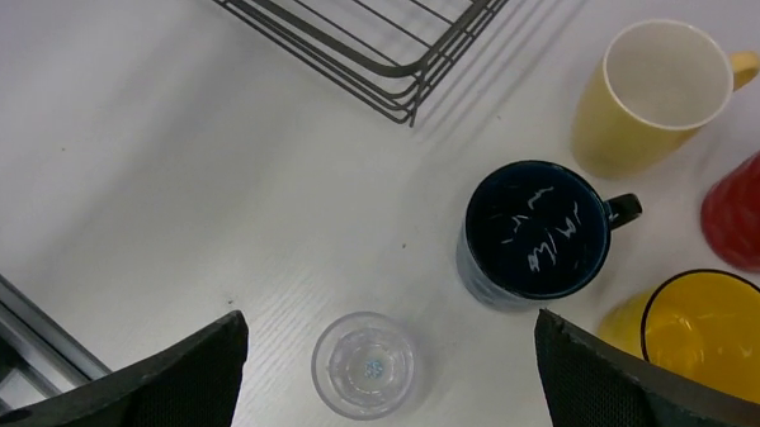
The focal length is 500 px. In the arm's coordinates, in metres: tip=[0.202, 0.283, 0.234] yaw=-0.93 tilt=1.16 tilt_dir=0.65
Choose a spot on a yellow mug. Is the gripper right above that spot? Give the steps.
Yellow mug: at (664, 79)
Going straight down, the gripper lands at: (398, 369)
Offset right in the image ≈ 0.187 m
Offset up in the image ≈ 0.189 m
Image right, in the arm's axes = (cos(yaw), sin(yaw)) = (cos(-0.93), sin(-0.93)) = (0.598, -0.802)
Image up, in the arm's axes = (-sin(yaw), cos(yaw)) = (0.802, 0.598)
Move = offset right × image right + offset up × image up = 0.187 × (0.598, -0.802) + 0.189 × (0.802, 0.598) = (0.263, -0.037) m
Target = tip + move = (0.202, 0.283) + (0.263, -0.037) = (0.465, 0.246) m
Distance to move = √(0.263² + (-0.037)²) = 0.266 m
Lined up (within 0.02 m)? 0.266 ≥ 0.02, so no
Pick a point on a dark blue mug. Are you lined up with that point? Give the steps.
Dark blue mug: at (537, 228)
Going straight down, the gripper lands at: (398, 369)
Offset right in the image ≈ 0.103 m
Offset up in the image ≈ 0.098 m
Image right, in the arm's axes = (cos(yaw), sin(yaw)) = (cos(-0.93), sin(-0.93)) = (0.598, -0.802)
Image up, in the arm's axes = (-sin(yaw), cos(yaw)) = (0.802, 0.598)
Move = offset right × image right + offset up × image up = 0.103 × (0.598, -0.802) + 0.098 × (0.802, 0.598) = (0.140, -0.024) m
Target = tip + move = (0.202, 0.283) + (0.140, -0.024) = (0.342, 0.259) m
Distance to move = √(0.140² + (-0.024)²) = 0.142 m
Lined up (within 0.02 m)? 0.142 ≥ 0.02, so no
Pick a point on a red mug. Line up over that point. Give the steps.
Red mug: at (754, 208)
Going straight down, the gripper lands at: (398, 369)
Offset right in the image ≈ 0.238 m
Offset up in the image ≈ 0.096 m
Image right, in the arm's axes = (cos(yaw), sin(yaw)) = (cos(-0.93), sin(-0.93)) = (0.598, -0.802)
Image up, in the arm's axes = (-sin(yaw), cos(yaw)) = (0.802, 0.598)
Move = offset right × image right + offset up × image up = 0.238 × (0.598, -0.802) + 0.096 × (0.802, 0.598) = (0.219, -0.133) m
Target = tip + move = (0.202, 0.283) + (0.219, -0.133) = (0.421, 0.150) m
Distance to move = √(0.219² + (-0.133)²) = 0.256 m
Lined up already (within 0.02 m)? 0.256 ≥ 0.02, so no
